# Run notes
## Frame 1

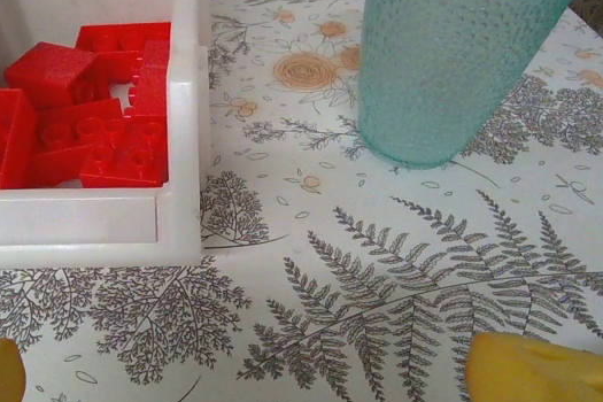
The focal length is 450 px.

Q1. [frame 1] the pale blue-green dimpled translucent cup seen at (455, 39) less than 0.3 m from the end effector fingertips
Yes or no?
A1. yes

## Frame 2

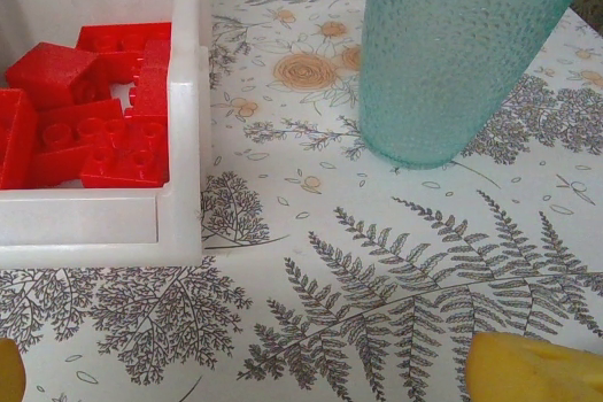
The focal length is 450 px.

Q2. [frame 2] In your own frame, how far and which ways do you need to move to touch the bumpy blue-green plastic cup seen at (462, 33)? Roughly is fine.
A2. To get to the bumpy blue-green plastic cup seen at (462, 33): 0.08 m to the right, 0.05 m up and 0.10 m forward.

